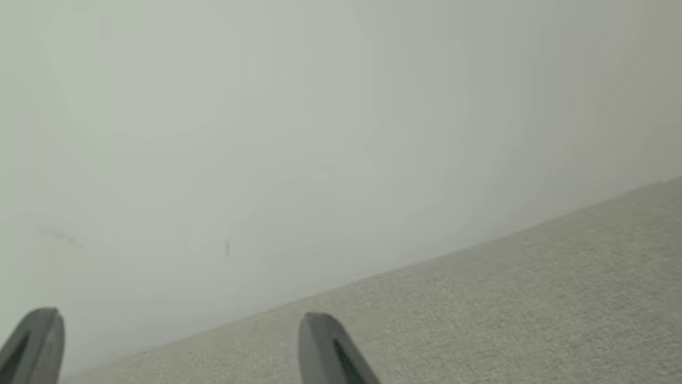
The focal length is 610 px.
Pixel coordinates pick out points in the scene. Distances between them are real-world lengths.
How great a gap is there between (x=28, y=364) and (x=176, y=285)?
0.542m

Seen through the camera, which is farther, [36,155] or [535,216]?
[535,216]

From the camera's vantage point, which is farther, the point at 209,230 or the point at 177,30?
the point at 209,230

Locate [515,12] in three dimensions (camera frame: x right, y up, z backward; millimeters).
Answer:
(139, 147, -561)

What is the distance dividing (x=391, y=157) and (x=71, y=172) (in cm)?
30.5

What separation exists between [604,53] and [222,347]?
0.408m

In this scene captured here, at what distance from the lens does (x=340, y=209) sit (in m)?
0.601

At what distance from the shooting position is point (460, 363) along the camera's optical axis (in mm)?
325

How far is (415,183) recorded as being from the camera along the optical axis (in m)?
0.602

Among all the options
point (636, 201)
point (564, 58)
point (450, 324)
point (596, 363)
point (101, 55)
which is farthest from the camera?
point (564, 58)

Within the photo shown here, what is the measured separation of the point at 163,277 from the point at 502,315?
1.184ft

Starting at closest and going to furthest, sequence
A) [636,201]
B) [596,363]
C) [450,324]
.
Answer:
1. [596,363]
2. [450,324]
3. [636,201]

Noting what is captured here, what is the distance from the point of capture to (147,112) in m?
0.543

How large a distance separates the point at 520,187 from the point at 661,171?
123 mm

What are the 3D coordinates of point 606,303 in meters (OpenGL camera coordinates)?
(0.133, -0.059, -0.348)

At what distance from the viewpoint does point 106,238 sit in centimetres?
57.8

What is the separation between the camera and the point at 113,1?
1.665ft

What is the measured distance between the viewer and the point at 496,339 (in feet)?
1.113

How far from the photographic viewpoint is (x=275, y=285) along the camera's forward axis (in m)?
0.620

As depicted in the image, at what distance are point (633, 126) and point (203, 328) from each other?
0.443 meters

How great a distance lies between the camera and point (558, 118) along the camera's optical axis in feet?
1.961

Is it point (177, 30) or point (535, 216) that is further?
point (535, 216)

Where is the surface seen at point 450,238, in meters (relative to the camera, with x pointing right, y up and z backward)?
(0.101, -0.047, -0.627)
